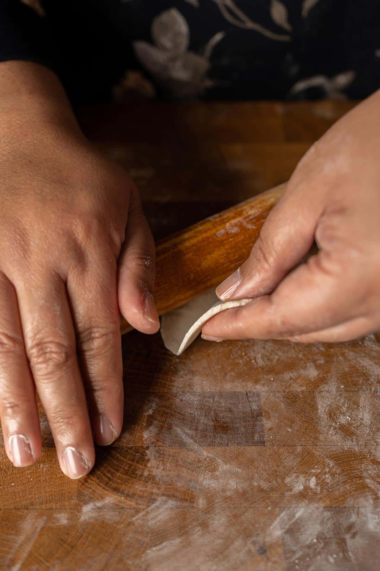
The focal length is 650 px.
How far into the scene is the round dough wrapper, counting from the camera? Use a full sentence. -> From the lens, the round dough wrapper is about 0.255 m away.
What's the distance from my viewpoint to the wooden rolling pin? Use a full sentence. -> The wooden rolling pin sits 0.248 m from the camera.
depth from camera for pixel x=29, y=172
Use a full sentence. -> Pixel x=29, y=172 lies at roughly 0.223 m from the camera.
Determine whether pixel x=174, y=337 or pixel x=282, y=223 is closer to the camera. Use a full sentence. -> Comparing how far pixel x=174, y=337 and pixel x=282, y=223 are from the camera, the nearer is pixel x=282, y=223.
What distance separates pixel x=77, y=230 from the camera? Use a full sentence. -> The scene depth at pixel x=77, y=230 is 0.218 m.
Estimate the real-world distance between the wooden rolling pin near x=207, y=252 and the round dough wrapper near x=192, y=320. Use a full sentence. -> From the wooden rolling pin near x=207, y=252 to the round dough wrapper near x=192, y=320 it is 0.028 m.
